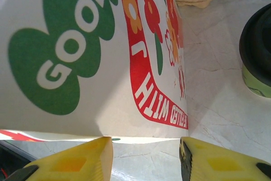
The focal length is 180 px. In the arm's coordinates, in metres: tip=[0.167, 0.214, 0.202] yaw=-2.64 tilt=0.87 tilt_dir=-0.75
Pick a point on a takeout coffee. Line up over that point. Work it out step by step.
Takeout coffee: pixel (267, 51)
Where the gripper would land: (192, 144)
Offset right in the picture ≈ 0.085 m
Offset up in the picture ≈ 0.073 m
Picture right, in the arm's axes = (cos(yaw), sin(yaw)) = (cos(-2.64), sin(-2.64)) = (-0.877, -0.481)
Picture up, in the arm's axes = (-sin(yaw), cos(yaw)) = (0.481, -0.877)
Move = offset right · picture right + offset up · picture up = 0.085 · (-0.877, -0.481) + 0.073 · (0.481, -0.877) = (-0.039, -0.105) m
Target = tip + move = (0.167, 0.214) + (-0.039, -0.105) = (0.128, 0.109) m
Length of the move = √((-0.039)² + (-0.105)²) = 0.112 m
Lined up already (within 0.02 m)? 0.112 ≥ 0.02, so no
